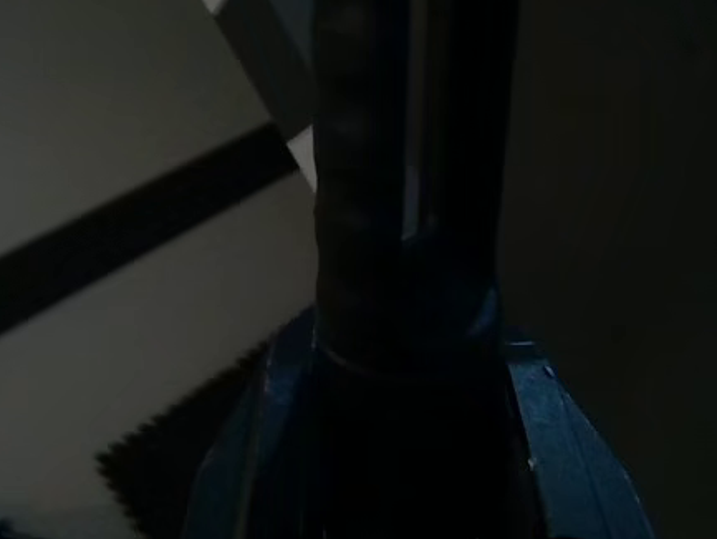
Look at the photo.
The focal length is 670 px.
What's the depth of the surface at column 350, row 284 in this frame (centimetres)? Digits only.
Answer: 6.7
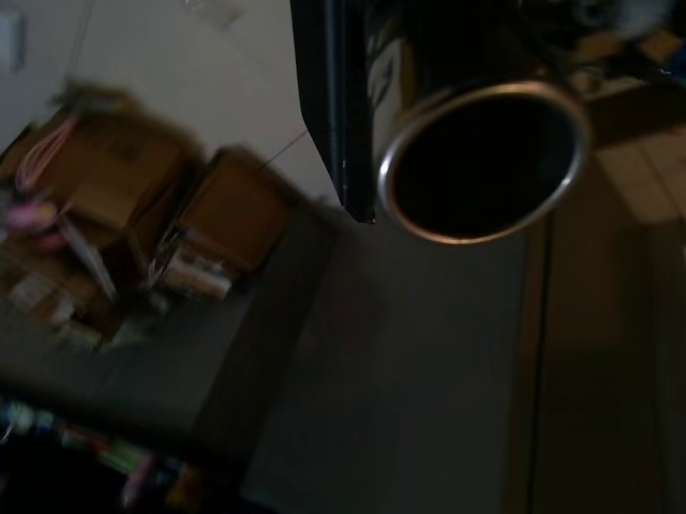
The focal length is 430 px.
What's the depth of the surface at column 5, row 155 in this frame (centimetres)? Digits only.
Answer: 96.1
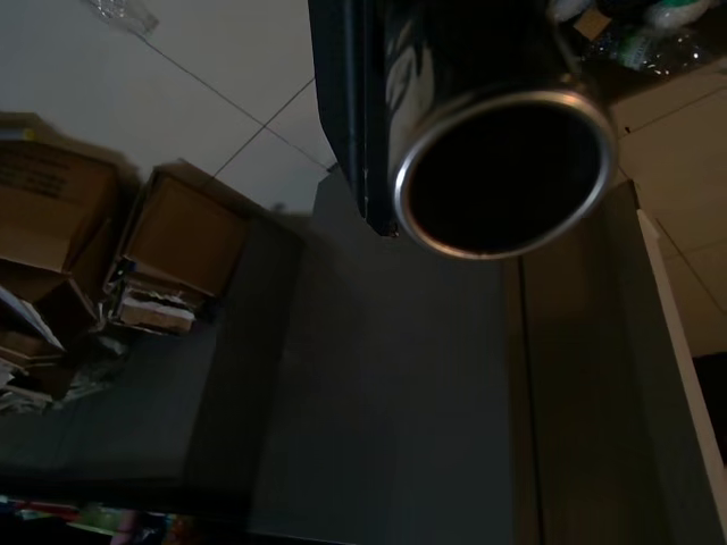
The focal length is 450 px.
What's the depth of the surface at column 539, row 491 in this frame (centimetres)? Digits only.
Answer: 50.7
